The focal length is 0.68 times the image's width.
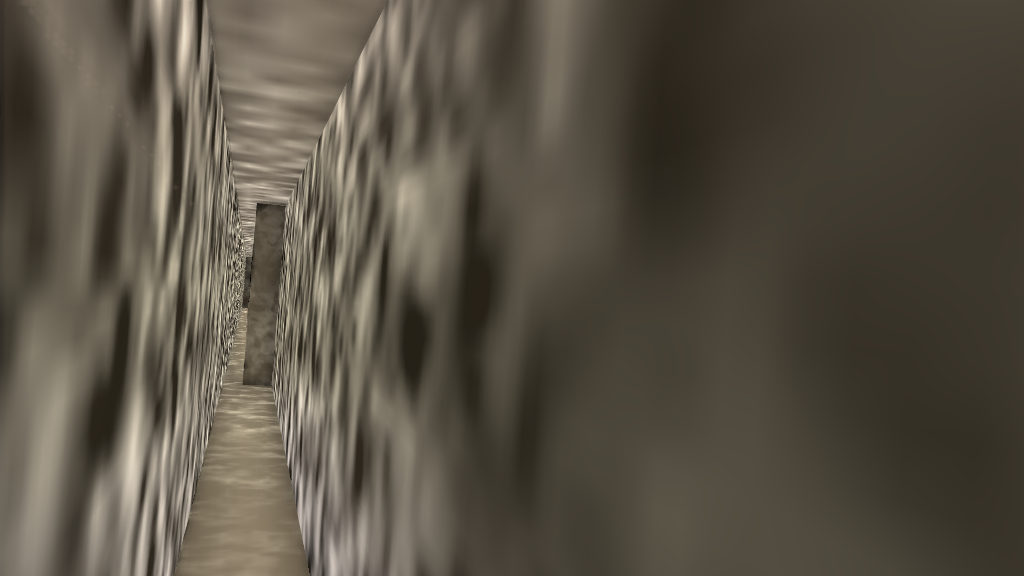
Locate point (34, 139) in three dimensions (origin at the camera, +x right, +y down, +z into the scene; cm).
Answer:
(-8.6, -2.7, 12.6)

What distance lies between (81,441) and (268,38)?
368 mm

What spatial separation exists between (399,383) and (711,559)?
0.695 feet

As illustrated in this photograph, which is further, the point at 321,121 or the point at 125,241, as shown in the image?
the point at 321,121

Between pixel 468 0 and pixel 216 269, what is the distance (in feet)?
2.283

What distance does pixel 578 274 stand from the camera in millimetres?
142

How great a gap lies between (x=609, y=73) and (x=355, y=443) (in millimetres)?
306

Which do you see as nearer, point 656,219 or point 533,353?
point 656,219

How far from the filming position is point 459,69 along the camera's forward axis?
241 mm

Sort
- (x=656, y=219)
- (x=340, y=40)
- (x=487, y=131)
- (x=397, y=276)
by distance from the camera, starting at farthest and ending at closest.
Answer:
(x=340, y=40), (x=397, y=276), (x=487, y=131), (x=656, y=219)

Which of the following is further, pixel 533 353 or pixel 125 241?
pixel 125 241

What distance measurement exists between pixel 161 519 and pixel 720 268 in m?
0.417

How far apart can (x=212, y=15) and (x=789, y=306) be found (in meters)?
0.459

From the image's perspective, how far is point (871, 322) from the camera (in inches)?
2.93

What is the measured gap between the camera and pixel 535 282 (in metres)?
0.163

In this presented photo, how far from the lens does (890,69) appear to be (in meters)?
0.075

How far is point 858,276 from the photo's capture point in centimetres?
7.6

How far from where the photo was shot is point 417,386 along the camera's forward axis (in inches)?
10.40

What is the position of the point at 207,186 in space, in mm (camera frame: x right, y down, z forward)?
(-250, -83, 576)

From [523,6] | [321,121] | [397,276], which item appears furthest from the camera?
[321,121]

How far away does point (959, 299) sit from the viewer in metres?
0.065

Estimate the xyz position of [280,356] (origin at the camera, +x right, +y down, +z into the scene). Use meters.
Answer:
(-0.417, 0.123, 1.263)

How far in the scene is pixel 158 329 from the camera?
1.075ft
